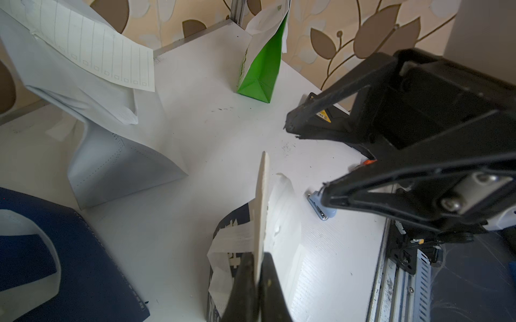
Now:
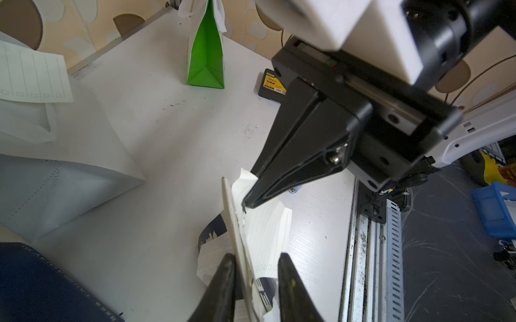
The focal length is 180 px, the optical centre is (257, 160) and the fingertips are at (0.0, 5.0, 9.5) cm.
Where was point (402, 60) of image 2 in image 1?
out of view
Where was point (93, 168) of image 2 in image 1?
[154, 154]
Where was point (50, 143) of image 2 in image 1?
[133, 126]
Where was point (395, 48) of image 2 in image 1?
out of view
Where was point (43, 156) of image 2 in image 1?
[124, 135]
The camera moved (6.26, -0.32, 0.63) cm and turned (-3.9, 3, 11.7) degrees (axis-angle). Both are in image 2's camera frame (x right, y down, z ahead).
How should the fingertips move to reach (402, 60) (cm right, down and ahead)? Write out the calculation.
Match in image 1: out of view, so can't triangulate
Estimated depth ≈ 8.4 cm
Right of the camera ≈ 6.7 cm
Down from the camera ≈ -4.3 cm
From the fingertips = (right, down, depth) − fingertips = (6.7, -4.3, 8.4) − (0.0, 5.0, 9.5) = (6.7, -9.3, -1.1) cm
Is that point where the fingertips would close? no
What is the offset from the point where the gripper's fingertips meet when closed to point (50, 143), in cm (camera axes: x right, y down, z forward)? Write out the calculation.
Match in image 1: (133, 126)
Lens distortion: small
Corrected for the turn = (133, 126) rotated by (3.9, -3, -11.7) degrees = (111, 140)
Parallax in x = 111 − 50 = 61 px
Pixels from centre = 111 − 257 = -146 px
Depth = (focal length × move right − pixels from centre × move ahead) / parallax = (180 × 6.26 − (-146) × 0.63) / 61 = (1126.8 − (-91.98)) / 61 = 1218.78 / 61 = 20.0 cm
Right of the camera ≈ -23.0 cm
Down from the camera ≈ -1.7 cm
From the fingertips = (right, down, depth) − fingertips = (-23.0, -1.7, 20.0) − (0.0, 5.0, 9.5) = (-23.0, -6.7, 10.5) cm
Is that point where the fingertips would close? no
